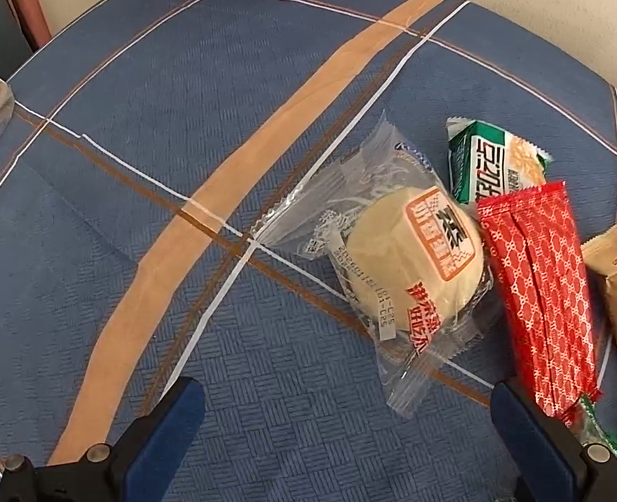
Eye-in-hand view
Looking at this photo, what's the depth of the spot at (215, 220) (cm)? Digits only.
16.6
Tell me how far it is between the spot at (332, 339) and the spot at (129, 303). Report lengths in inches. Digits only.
3.9
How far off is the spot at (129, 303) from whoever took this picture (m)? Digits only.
0.149
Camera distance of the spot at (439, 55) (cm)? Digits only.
22.2
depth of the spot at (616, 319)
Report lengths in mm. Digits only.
126
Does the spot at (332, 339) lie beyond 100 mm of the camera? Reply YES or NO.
YES
